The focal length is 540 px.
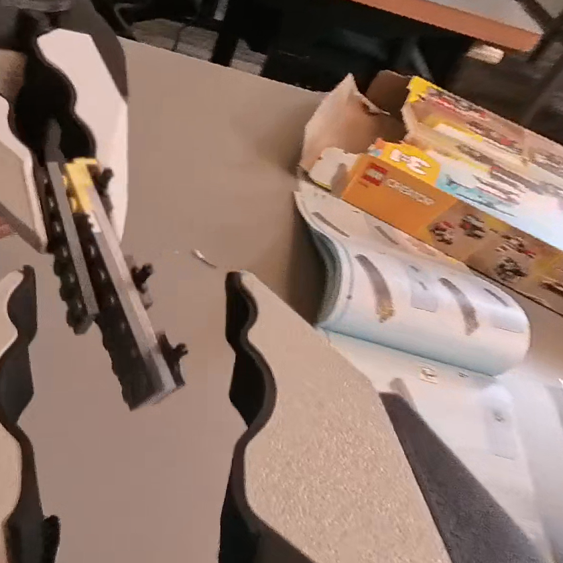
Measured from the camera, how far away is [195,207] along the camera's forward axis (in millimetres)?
409

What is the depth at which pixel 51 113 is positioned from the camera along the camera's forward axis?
19.3 cm

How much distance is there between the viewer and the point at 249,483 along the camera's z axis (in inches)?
2.99

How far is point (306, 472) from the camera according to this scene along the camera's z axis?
0.081 metres

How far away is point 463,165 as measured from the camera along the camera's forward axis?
502mm

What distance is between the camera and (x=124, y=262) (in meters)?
0.146

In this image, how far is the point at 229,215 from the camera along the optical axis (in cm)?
41.9
